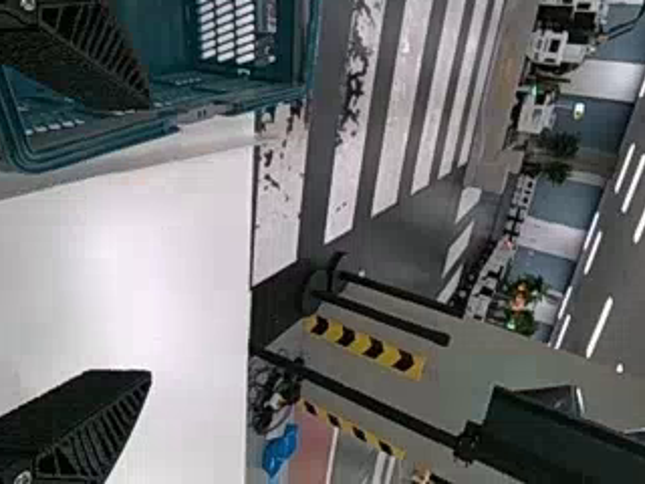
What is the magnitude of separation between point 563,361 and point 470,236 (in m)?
6.356

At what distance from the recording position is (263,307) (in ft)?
7.614

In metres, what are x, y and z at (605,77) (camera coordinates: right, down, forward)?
(8.234, -4.790, 12.663)

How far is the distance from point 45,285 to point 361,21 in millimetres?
2361

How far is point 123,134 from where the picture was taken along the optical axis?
27.1 cm

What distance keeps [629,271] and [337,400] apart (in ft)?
21.724

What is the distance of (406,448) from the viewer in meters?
2.672

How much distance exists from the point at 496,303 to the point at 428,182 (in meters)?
6.769

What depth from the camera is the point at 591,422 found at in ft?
5.044

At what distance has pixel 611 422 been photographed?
2265 millimetres

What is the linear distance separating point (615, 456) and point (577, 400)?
0.986ft

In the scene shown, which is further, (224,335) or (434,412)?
(434,412)

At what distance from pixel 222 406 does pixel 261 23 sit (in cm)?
61.8

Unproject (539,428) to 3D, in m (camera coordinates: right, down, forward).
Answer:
(0.777, 0.671, 1.568)

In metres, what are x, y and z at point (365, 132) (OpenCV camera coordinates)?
(0.279, -0.713, 2.836)

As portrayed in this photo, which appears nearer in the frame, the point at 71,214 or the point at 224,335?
the point at 71,214

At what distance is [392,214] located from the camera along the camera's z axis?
3828 mm

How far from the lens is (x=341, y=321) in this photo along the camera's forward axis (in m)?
2.819

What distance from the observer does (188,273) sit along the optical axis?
59.6cm

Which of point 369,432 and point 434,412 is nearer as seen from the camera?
point 434,412

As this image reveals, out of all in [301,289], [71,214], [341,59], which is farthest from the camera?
[301,289]

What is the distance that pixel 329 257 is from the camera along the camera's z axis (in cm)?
291.7

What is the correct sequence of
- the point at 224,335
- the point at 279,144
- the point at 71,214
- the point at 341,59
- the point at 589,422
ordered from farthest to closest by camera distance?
the point at 341,59
the point at 279,144
the point at 589,422
the point at 224,335
the point at 71,214
